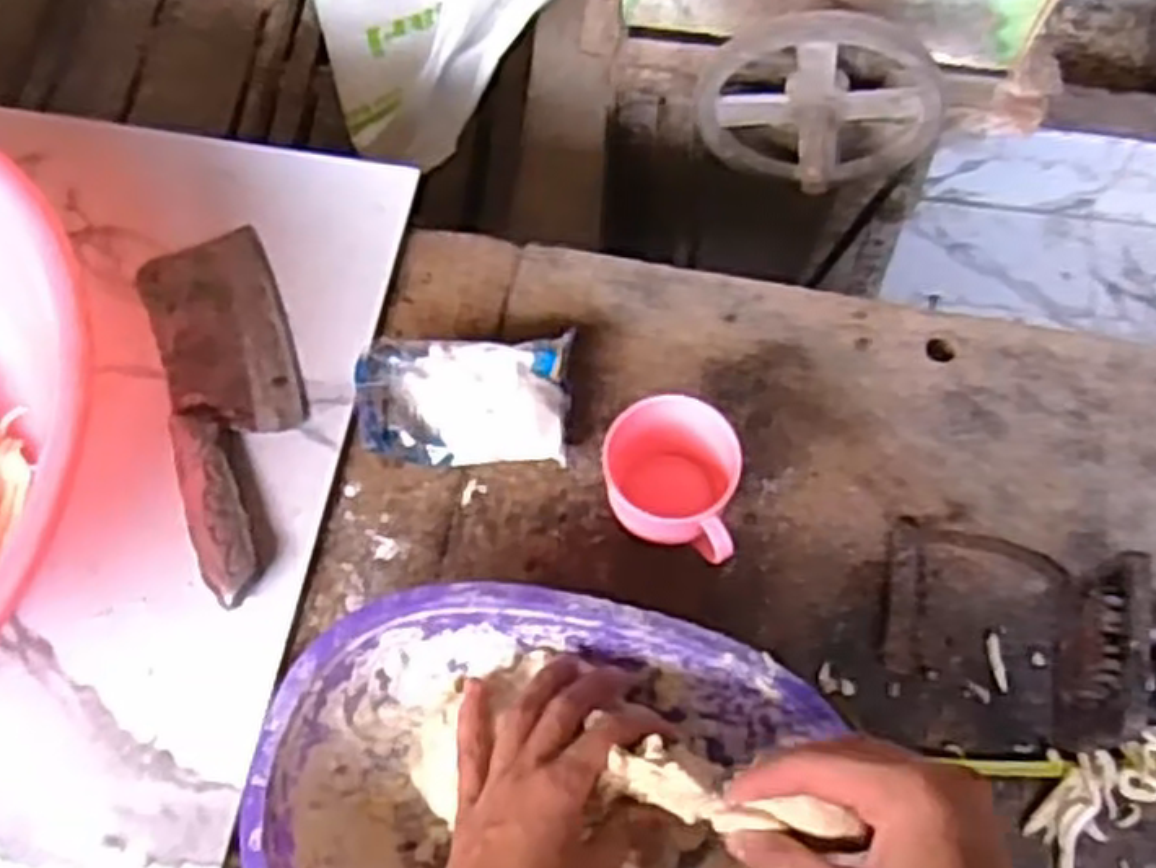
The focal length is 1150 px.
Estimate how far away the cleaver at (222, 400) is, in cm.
69.9
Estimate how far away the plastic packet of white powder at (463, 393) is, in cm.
69.9
